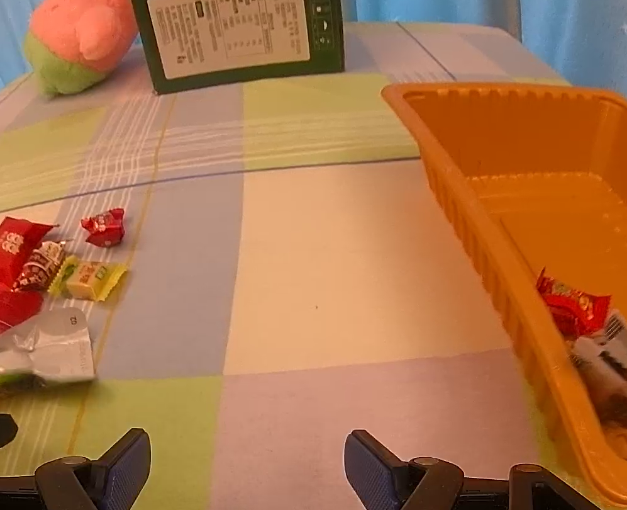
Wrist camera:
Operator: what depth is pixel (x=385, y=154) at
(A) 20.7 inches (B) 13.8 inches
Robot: (B) 13.8 inches
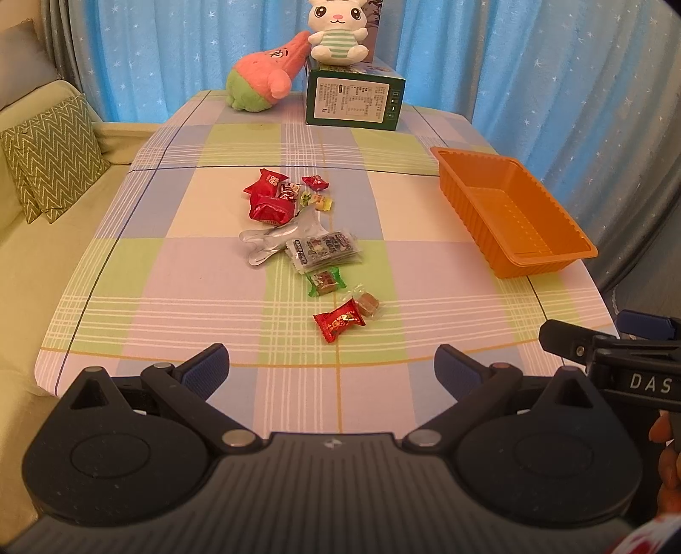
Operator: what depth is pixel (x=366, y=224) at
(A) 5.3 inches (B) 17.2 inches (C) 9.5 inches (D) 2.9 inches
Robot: (B) 17.2 inches
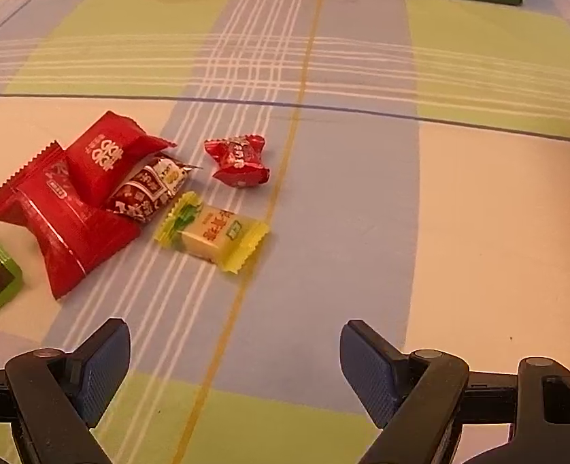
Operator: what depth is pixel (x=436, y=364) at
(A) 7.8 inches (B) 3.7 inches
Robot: (B) 3.7 inches
